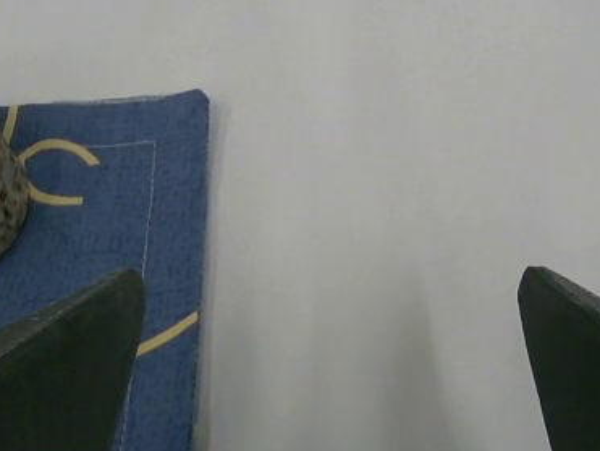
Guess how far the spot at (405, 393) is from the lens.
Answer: roughly 20.8 centimeters
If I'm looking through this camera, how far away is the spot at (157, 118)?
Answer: roughly 25.6 centimeters
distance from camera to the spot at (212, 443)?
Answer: roughly 20.3 centimeters
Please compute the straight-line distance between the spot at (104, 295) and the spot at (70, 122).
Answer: roughly 14.7 centimeters
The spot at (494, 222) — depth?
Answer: roughly 23.7 centimeters
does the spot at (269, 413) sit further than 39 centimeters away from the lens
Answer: no
